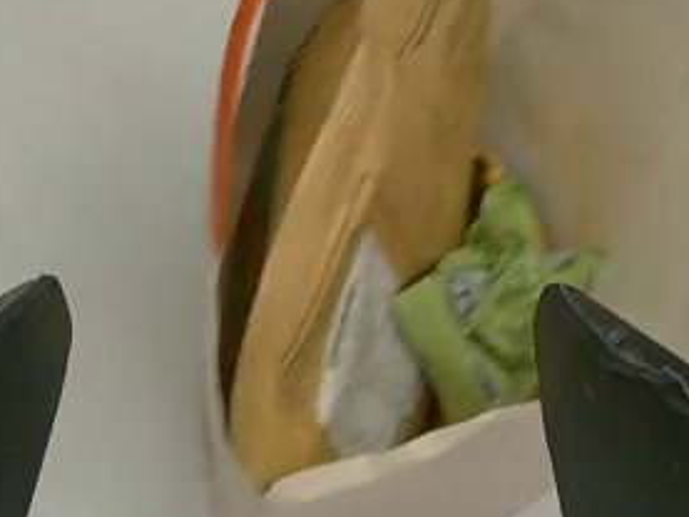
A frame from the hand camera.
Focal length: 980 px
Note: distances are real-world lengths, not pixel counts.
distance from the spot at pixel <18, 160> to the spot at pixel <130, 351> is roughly 5 in
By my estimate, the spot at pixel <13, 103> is 21 in from the camera.
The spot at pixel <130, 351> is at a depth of 19 in.
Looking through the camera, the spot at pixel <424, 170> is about 12 in away.
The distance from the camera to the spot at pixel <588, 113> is 16 in.
